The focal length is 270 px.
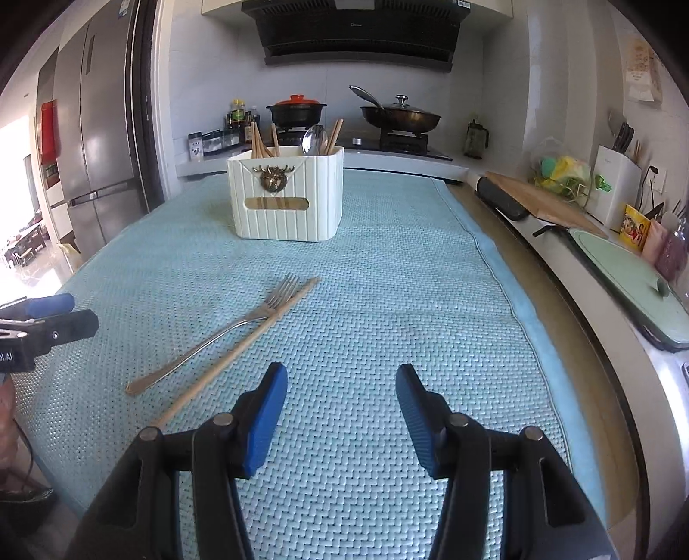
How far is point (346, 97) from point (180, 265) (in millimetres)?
1181

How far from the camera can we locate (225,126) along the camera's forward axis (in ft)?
3.256

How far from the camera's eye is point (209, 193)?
0.594 meters

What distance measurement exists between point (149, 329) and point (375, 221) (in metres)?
0.374

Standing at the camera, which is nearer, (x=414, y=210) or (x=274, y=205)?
(x=274, y=205)

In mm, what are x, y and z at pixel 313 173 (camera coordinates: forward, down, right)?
(304, -156, -33)

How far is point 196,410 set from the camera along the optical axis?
0.167 metres

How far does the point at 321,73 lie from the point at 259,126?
0.425 metres

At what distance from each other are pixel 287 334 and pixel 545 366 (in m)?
0.257

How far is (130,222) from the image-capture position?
852 millimetres

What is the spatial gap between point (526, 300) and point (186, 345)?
38.9 centimetres

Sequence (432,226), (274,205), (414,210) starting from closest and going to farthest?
(274,205), (432,226), (414,210)

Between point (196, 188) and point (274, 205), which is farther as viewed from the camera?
point (196, 188)

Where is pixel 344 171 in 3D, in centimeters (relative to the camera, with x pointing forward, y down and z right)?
(69.9, -36.3, 1.3)

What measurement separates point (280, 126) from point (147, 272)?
2.837 ft

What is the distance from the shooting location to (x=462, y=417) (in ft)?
0.245

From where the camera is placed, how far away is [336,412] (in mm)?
176

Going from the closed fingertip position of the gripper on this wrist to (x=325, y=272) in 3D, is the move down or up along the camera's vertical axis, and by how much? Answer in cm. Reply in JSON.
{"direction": "up", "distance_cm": 6.6}

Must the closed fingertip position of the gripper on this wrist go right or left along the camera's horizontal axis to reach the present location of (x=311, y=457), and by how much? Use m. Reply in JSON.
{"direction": "left", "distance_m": 0.019}

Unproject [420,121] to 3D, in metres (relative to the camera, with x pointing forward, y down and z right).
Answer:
(0.764, -0.635, 0.290)

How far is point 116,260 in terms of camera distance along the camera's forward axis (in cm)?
34.3

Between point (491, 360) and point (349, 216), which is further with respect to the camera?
point (349, 216)

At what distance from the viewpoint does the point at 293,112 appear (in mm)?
818

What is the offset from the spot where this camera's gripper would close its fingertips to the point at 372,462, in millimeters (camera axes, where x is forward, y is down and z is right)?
(17, 69, 20)

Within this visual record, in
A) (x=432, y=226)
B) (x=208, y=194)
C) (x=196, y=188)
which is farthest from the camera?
(x=196, y=188)

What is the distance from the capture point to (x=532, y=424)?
6.04 inches

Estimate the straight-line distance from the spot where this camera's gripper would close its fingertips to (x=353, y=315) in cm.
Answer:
12.7
